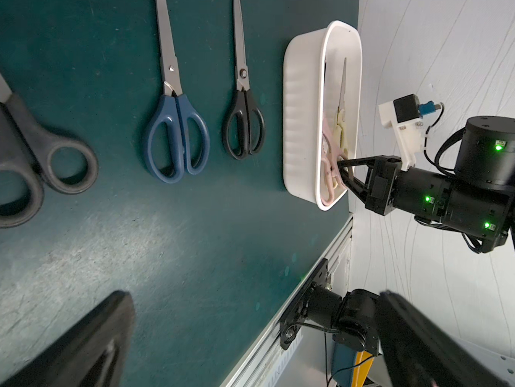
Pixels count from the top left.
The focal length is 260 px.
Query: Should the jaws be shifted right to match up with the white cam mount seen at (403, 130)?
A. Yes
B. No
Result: A
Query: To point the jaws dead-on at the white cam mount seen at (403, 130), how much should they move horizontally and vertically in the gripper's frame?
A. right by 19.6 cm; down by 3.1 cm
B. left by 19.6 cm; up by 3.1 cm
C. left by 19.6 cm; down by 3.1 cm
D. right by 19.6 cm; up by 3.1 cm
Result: A
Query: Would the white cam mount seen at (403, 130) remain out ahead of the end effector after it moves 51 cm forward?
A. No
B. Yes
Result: A
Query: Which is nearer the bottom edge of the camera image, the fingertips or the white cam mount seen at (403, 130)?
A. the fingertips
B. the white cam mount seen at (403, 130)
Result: A
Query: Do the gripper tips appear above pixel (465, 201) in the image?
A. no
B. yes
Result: A
